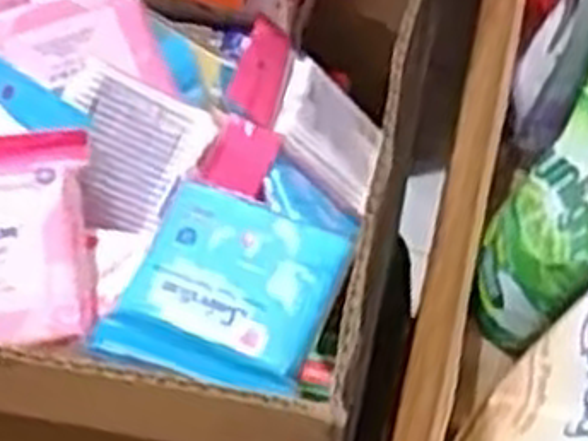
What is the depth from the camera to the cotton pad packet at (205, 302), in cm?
56.9
